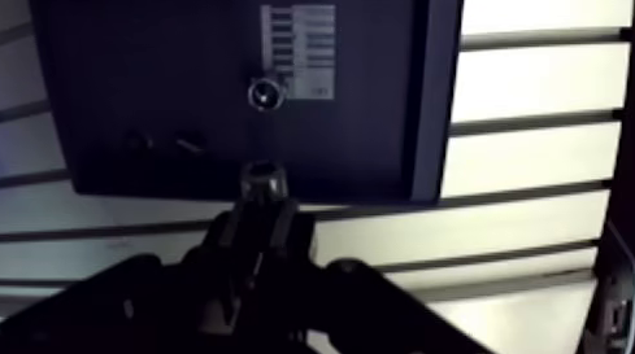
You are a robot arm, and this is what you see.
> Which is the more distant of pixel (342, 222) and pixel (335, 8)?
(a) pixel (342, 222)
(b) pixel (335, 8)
a
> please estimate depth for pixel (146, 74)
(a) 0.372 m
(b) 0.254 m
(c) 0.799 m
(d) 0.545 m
b
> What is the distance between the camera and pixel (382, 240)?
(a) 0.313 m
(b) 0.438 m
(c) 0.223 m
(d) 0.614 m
a
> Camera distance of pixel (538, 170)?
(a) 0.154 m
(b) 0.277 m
b
